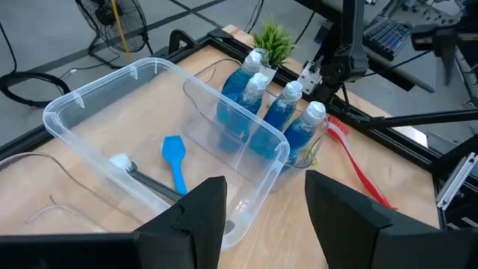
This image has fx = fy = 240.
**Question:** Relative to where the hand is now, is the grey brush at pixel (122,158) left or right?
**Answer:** I'm going with left.

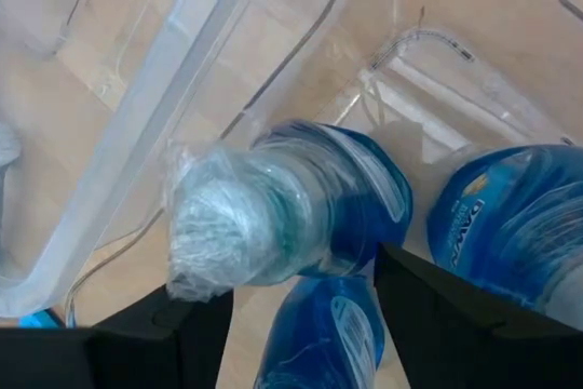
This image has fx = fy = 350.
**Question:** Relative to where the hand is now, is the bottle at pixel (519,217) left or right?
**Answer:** I'm going with right.

